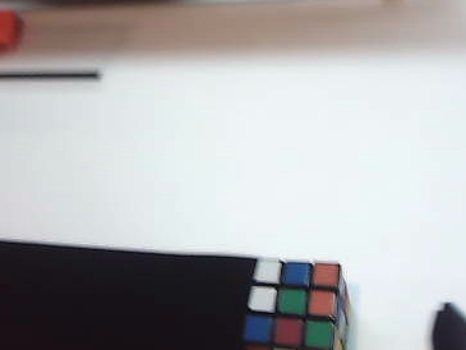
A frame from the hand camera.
Query: How far is the cube at (298,317) in front of your fingers, counting only the gripper's forward direction? Say it as you would aloud.
Result: Seventeen centimetres
Query: hmm, the cube at (298,317)... left of my hand or right?
Result: Right
